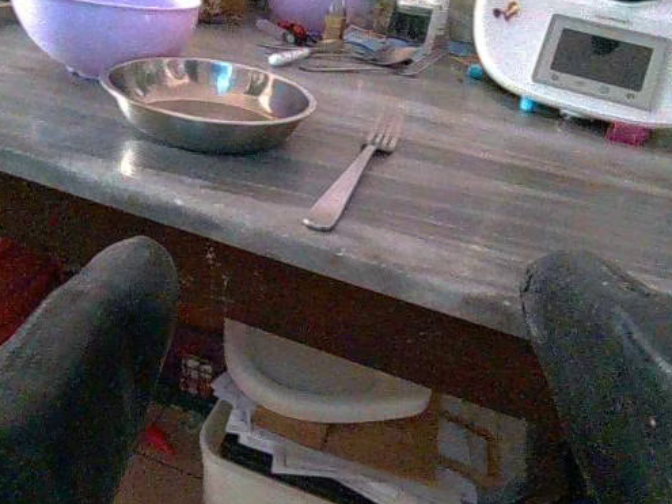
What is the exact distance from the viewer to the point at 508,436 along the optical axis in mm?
791

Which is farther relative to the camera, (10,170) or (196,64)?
(196,64)

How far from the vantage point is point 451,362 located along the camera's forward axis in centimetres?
29.4

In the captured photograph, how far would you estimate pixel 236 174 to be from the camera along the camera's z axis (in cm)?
32.7

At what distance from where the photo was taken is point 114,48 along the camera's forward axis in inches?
15.07

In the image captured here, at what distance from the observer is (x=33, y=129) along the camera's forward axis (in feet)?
1.09

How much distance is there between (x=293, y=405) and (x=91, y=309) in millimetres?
677

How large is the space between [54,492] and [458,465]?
74.4 centimetres

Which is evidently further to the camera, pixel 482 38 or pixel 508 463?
pixel 508 463

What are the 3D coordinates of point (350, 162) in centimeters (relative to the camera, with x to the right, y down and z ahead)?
(1.0, -6.2, 37.6)

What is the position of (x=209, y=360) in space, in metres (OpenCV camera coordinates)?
(-0.215, 0.184, 0.923)

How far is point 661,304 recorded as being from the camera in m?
0.08

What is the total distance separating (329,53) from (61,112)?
0.37 metres

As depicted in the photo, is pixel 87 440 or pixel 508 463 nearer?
pixel 87 440

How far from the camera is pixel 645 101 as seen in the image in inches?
22.36

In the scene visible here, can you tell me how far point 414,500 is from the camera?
0.69m

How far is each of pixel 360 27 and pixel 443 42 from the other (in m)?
0.12

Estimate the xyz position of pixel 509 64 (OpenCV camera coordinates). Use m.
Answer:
(0.187, -0.202, 0.594)

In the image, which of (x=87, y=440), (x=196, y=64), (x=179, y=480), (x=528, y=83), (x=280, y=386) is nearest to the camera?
(x=87, y=440)

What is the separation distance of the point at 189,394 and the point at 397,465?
430mm

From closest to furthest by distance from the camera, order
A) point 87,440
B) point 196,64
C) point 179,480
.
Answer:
1. point 87,440
2. point 196,64
3. point 179,480

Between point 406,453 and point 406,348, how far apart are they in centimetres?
48.4

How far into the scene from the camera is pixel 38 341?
2.52 inches
